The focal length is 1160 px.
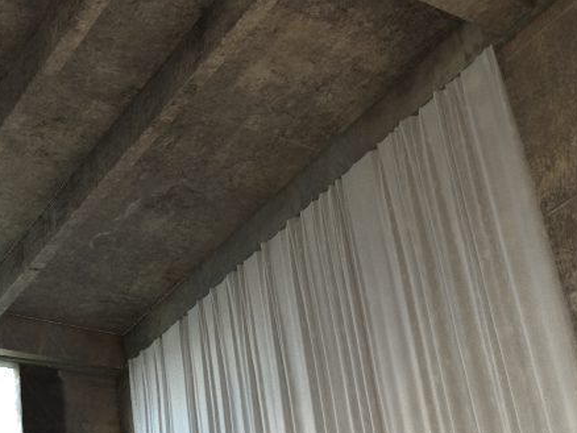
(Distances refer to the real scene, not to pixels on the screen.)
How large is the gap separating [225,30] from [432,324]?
356 cm

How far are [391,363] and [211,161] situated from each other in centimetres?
367

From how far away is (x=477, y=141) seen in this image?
40.0 feet

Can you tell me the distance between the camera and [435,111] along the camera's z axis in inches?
506

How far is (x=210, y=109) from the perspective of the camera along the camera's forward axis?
13.7 meters

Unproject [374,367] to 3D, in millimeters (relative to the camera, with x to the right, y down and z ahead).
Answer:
(946, 1633, 12626)

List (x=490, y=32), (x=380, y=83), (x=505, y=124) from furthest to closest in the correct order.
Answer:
(x=380, y=83) > (x=490, y=32) > (x=505, y=124)

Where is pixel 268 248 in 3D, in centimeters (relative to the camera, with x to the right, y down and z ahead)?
(-26, 40, 1490)

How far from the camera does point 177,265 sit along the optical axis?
16.5 m

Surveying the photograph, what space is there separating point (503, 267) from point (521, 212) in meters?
0.55

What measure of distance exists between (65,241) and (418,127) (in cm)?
458

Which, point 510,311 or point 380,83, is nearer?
point 510,311

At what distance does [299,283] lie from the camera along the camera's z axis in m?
14.2

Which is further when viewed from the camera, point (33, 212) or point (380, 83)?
point (33, 212)

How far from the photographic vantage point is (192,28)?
1251 cm

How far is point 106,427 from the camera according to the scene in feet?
56.7

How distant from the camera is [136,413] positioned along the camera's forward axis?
16.8 metres

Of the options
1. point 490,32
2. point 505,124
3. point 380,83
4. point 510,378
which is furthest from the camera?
point 380,83

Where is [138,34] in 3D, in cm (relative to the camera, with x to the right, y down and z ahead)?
(-155, -183, 1251)

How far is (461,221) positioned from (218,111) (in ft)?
10.8

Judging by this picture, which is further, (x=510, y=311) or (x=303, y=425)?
(x=303, y=425)

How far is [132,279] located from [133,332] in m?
1.42

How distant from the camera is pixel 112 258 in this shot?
52.7 ft
